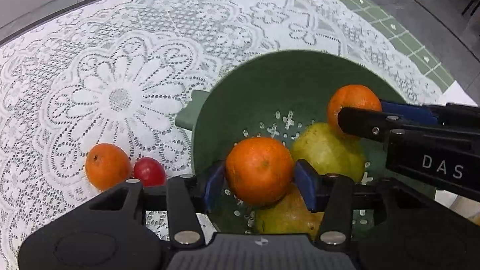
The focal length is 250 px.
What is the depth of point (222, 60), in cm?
31.9
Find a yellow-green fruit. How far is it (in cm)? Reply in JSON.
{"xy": [332, 153], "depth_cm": 19.5}
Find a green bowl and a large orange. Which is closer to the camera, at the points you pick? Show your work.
Green bowl: at (275, 95), depth ≈ 24.4 cm
Large orange: at (258, 165), depth ≈ 14.2 cm
Comparison: 14.2 < 24.4
Closer: large orange
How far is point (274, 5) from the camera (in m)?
0.426
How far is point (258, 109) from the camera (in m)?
0.248
